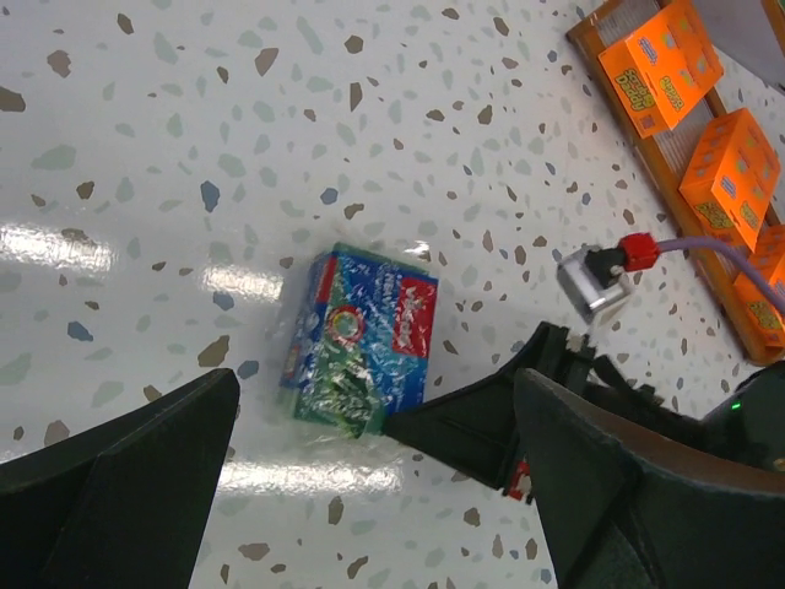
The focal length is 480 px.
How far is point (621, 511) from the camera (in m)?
0.08
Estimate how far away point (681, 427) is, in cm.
24.2
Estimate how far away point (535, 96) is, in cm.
49.3
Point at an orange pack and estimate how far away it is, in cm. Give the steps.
Pixel: (660, 68)
Edges: (638, 28), (691, 107)
Span in the image = sqrt((691 - 638)**2 + (107 - 28)**2) = 95 px
Real span ~ 10.3 cm
Depth = focal length * real span / span in the image = 480 * 10.3 / 95 = 52.0 cm
